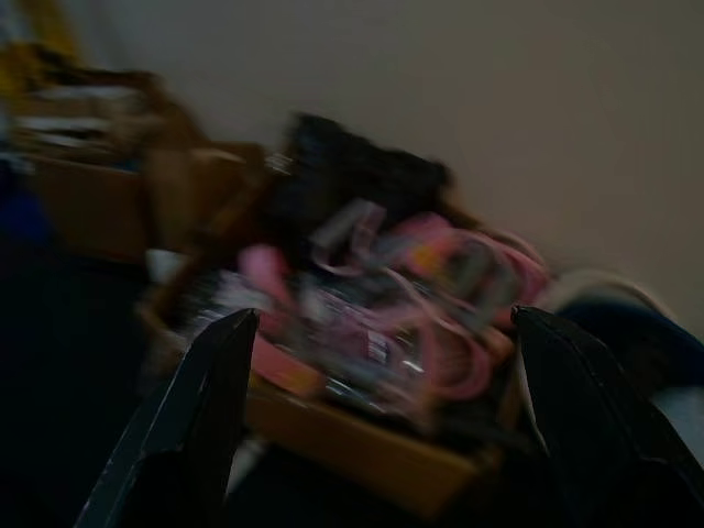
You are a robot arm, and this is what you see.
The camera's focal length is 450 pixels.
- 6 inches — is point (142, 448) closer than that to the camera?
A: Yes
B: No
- A: Yes
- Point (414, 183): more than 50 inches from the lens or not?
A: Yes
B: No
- B: No
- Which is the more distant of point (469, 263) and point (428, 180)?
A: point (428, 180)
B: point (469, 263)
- A: point (428, 180)
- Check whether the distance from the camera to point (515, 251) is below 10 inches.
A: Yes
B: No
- B: No
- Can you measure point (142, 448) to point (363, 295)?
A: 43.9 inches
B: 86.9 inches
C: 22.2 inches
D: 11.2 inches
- C: 22.2 inches
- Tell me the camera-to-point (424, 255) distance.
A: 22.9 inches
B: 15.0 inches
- A: 22.9 inches
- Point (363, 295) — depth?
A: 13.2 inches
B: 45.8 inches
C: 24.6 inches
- C: 24.6 inches
